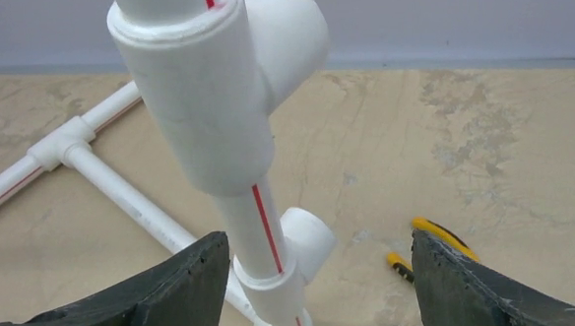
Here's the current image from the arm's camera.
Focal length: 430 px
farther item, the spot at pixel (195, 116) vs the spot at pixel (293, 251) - the spot at pixel (293, 251)
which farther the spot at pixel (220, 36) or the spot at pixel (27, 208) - the spot at pixel (27, 208)
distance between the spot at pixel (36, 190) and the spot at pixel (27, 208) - 0.024 m
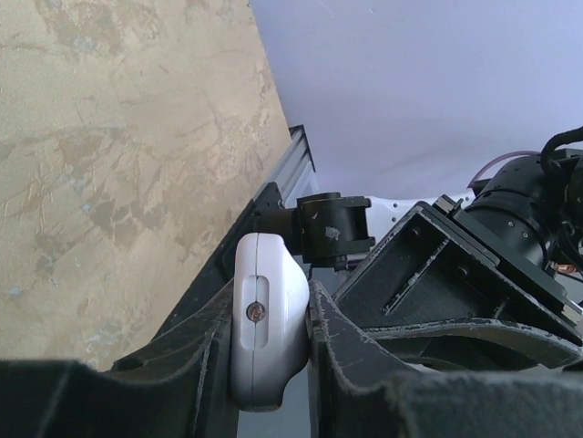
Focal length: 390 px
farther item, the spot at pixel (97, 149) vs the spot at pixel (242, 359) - the spot at pixel (97, 149)
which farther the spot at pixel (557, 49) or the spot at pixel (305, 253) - the spot at pixel (557, 49)
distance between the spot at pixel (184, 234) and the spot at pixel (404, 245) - 0.255 m
